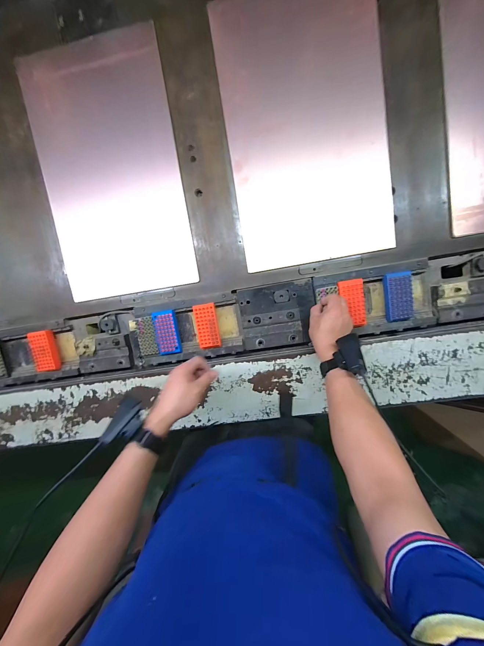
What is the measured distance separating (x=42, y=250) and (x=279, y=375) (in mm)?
699

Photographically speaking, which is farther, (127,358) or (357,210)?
(127,358)

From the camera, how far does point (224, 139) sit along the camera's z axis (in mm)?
567

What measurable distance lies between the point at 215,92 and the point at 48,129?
424mm

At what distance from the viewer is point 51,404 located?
0.648 meters

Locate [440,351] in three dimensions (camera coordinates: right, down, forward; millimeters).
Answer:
(449, 65, 548)

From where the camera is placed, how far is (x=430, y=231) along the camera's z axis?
561mm

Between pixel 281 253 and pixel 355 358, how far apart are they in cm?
30.6

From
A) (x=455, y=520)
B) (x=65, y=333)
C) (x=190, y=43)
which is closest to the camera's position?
(x=190, y=43)

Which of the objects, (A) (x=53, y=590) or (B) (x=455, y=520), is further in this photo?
(B) (x=455, y=520)

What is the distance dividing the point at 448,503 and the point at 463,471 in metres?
0.198

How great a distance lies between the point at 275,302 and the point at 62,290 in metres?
0.571

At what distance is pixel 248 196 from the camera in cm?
58.5

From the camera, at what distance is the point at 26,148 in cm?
62.6

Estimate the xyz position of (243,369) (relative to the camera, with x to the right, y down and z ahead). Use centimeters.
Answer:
(0.4, 11.3, 58.9)

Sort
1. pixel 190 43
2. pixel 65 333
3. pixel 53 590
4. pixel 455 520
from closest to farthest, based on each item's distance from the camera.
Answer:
pixel 53 590, pixel 190 43, pixel 65 333, pixel 455 520

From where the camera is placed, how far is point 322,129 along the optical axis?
1.858 ft

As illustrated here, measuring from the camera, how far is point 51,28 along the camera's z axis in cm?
57.1

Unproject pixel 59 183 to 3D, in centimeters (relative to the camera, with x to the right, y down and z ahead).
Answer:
(-46.8, -35.8, 62.1)

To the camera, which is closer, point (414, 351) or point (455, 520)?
point (414, 351)

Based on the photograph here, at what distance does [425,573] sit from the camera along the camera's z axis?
21.8 cm

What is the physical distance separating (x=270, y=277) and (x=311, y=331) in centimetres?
17.0

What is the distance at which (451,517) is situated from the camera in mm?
1348
